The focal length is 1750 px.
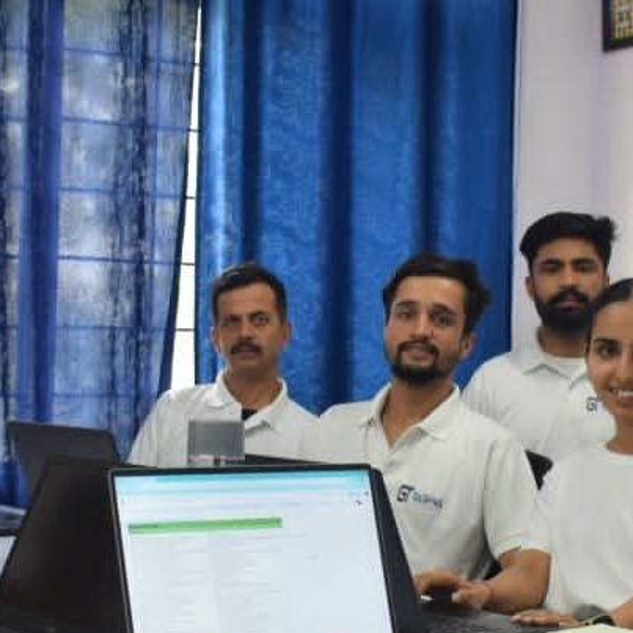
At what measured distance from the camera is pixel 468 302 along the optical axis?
360cm

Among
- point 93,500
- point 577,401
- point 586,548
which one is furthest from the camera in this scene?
point 577,401

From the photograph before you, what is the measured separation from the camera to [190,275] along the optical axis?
469 centimetres

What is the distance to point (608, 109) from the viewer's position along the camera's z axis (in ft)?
17.8

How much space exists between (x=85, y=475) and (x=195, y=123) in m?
2.58

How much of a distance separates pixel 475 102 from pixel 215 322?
4.30ft

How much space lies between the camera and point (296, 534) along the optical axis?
6.93 feet

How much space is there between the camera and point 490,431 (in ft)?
11.2

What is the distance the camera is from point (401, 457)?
3.47 metres

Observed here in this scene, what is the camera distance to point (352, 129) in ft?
15.9

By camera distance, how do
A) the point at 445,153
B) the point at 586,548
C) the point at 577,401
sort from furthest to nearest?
1. the point at 445,153
2. the point at 577,401
3. the point at 586,548

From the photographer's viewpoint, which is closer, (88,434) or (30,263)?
(88,434)

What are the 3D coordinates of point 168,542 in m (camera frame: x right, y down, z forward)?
(-0.17, 0.26, 2.02)

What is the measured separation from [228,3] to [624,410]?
6.69 feet

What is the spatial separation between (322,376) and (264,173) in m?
0.56

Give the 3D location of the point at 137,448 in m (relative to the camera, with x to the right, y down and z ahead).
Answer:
(-0.43, 0.32, 4.17)

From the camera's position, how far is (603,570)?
298 centimetres

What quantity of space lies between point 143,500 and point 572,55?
370 centimetres

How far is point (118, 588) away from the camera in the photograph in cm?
204

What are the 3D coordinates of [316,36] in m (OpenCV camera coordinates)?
(0.00, -0.75, 4.76)

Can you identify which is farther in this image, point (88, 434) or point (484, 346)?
point (484, 346)

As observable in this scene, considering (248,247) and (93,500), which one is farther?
(248,247)

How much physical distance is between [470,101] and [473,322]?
154 cm
